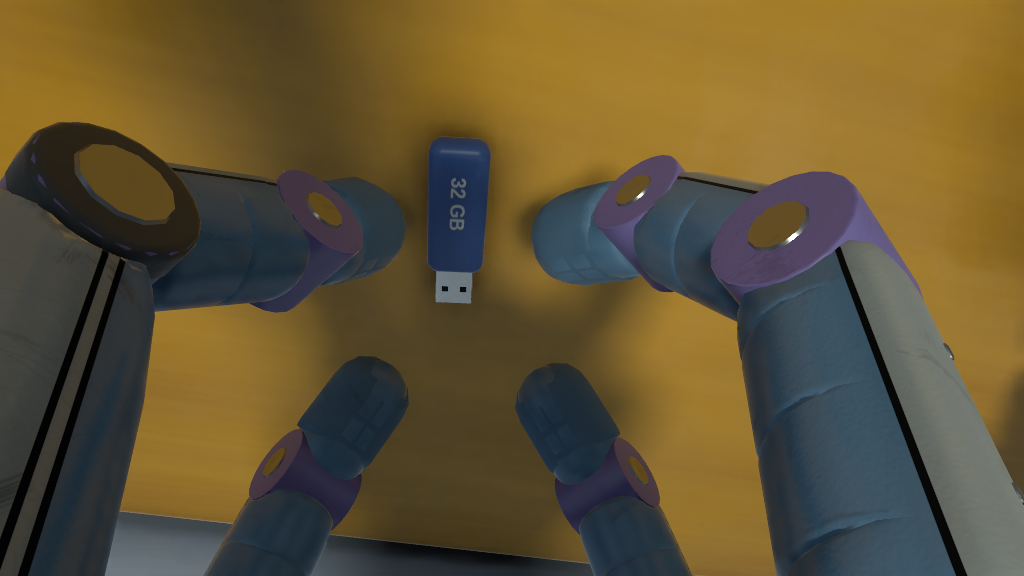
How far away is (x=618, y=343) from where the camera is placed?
250 millimetres

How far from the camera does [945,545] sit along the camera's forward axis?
5.4 centimetres

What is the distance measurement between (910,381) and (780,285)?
23mm

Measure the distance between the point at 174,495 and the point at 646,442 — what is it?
0.673 feet

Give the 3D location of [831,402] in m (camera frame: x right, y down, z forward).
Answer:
(0.032, 0.012, 0.068)

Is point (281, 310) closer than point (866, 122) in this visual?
Yes

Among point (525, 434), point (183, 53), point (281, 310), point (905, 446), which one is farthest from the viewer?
point (525, 434)

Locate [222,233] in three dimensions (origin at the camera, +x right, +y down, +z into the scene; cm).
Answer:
(-4.2, -0.8, 9.8)

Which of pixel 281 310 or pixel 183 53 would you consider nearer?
pixel 281 310

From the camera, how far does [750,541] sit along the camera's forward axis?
13.14 inches

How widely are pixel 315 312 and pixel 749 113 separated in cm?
15.5

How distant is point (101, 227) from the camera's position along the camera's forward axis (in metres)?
0.08

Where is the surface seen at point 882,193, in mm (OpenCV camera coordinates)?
(119, -30, 216)

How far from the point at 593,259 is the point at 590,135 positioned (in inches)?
2.80

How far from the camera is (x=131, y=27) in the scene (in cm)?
17.5

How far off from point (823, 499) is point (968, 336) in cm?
24.2

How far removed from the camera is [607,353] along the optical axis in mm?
253

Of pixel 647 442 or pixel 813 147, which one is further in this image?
pixel 647 442

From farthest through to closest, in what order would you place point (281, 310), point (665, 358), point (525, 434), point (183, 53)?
point (525, 434) → point (665, 358) → point (183, 53) → point (281, 310)

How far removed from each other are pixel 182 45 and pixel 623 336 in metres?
0.17

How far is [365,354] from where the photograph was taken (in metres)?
0.25

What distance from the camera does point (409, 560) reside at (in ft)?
1.10

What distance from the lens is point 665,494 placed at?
307 millimetres
